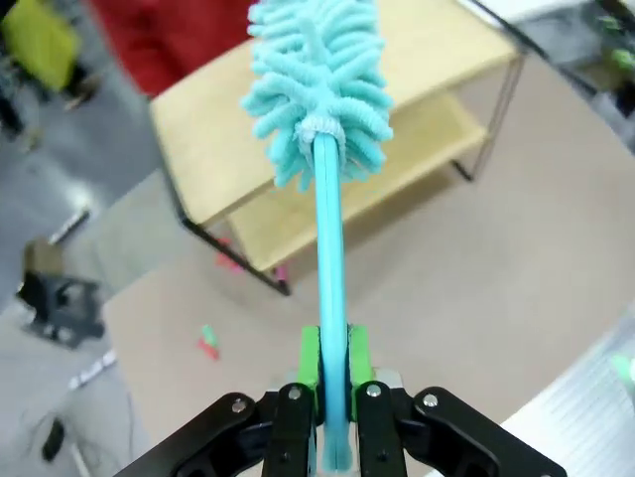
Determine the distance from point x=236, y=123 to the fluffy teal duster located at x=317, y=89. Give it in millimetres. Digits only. 240
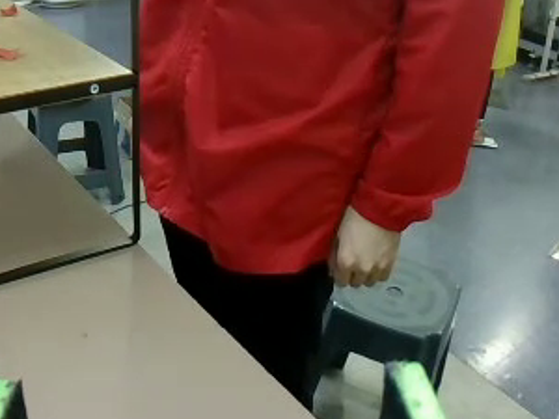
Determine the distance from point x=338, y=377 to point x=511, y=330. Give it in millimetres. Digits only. 757
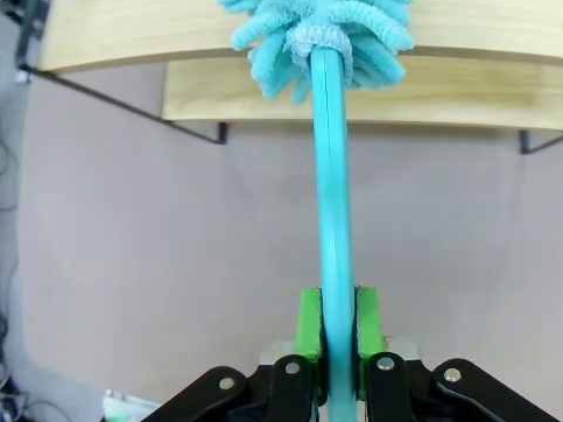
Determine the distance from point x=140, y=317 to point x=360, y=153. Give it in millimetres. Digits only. 396
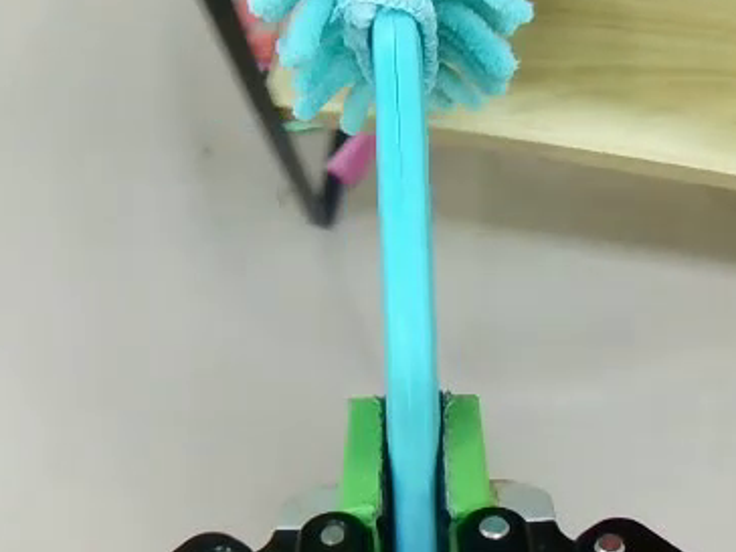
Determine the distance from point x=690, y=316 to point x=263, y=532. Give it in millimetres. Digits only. 270
